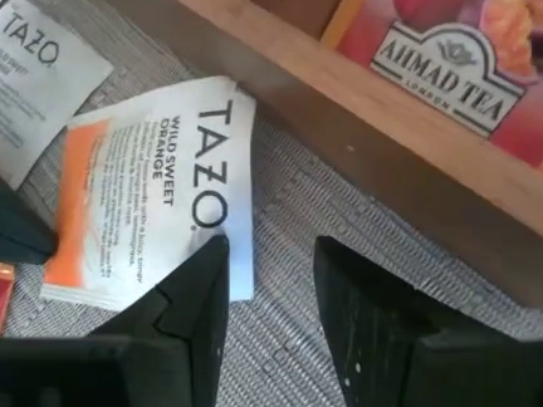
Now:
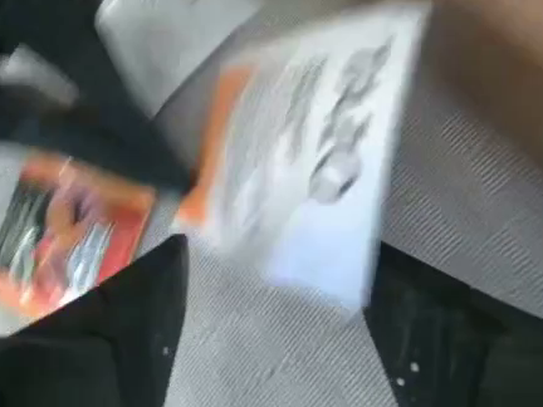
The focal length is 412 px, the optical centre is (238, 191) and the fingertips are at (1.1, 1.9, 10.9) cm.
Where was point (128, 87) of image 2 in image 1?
out of view
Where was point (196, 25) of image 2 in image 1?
[54, 93]
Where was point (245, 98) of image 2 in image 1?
[107, 149]
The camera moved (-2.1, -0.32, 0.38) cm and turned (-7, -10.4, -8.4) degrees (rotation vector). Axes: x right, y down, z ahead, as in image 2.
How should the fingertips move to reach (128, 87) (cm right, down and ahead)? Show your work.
In image 1: out of view, so can't triangulate
Depth ~ 14.1 cm
Right of the camera = (x - centre x) * depth / focal length = (128 - 238) * 14.1 / 412 = -3.8 cm
Down from the camera = (y - centre y) * depth / focal length = (87 - 191) * 14.1 / 412 = -3.6 cm
From the fingertips = (right, down, depth) - fingertips = (-3.8, -3.6, 14.1) - (1.1, 1.9, 10.9) = (-4.9, -5.5, 3.2) cm
Between the fingers? no
